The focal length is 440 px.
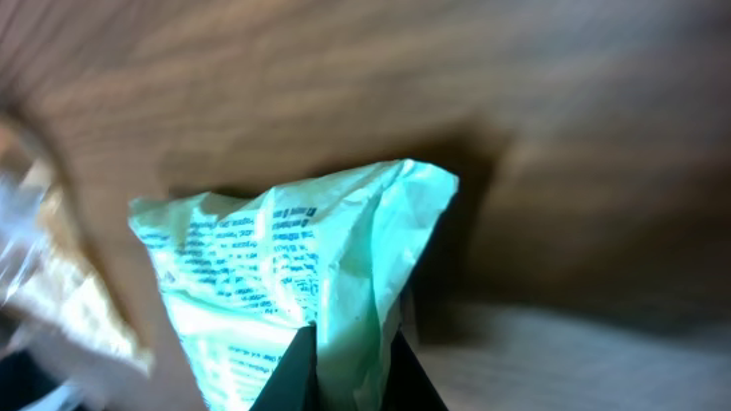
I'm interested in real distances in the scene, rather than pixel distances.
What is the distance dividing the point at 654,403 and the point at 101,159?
0.656 ft

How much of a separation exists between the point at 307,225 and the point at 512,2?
0.052m

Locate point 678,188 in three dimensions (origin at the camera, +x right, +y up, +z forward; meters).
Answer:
(0.045, 0.003, 0.062)

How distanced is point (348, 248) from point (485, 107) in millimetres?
33

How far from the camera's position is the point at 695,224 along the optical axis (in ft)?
0.207

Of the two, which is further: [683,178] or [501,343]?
[501,343]

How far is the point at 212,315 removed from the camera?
120 millimetres

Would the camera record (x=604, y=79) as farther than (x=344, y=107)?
No

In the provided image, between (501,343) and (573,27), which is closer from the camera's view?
(573,27)

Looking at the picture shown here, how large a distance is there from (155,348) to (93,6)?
0.679ft

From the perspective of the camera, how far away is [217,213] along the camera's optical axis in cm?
12.0

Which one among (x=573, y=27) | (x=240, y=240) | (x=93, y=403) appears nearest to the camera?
(x=573, y=27)

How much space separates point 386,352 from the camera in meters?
0.077

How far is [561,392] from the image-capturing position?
93mm

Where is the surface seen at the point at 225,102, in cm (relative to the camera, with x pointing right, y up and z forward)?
(-3.7, 2.7, 11.3)

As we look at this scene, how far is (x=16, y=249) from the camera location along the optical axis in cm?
27.0

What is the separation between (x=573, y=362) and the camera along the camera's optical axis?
87 mm

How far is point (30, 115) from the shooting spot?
0.205 metres

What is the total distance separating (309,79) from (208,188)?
64 millimetres

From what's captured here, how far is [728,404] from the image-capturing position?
7.3 cm

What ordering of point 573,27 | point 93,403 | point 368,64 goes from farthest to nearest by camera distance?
point 93,403 > point 368,64 > point 573,27

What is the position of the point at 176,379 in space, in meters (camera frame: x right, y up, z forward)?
(-0.119, -0.109, 0.271)

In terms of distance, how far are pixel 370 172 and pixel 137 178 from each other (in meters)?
0.121
